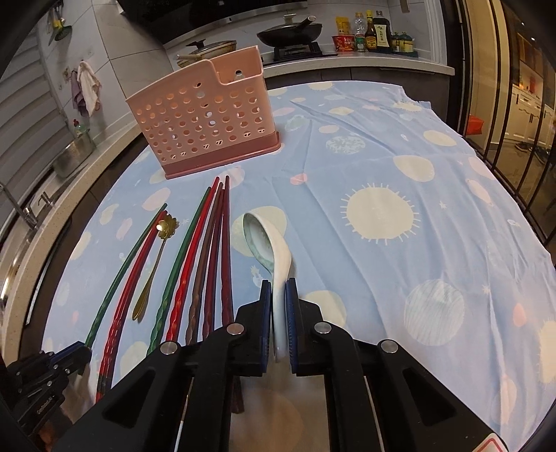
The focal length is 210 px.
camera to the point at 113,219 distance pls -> ~27.0 cm.
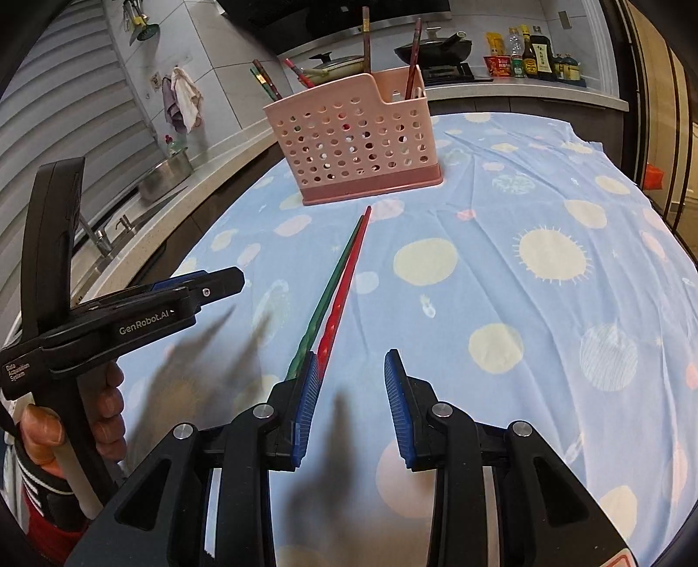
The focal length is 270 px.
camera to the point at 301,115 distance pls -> ~25.4 cm.
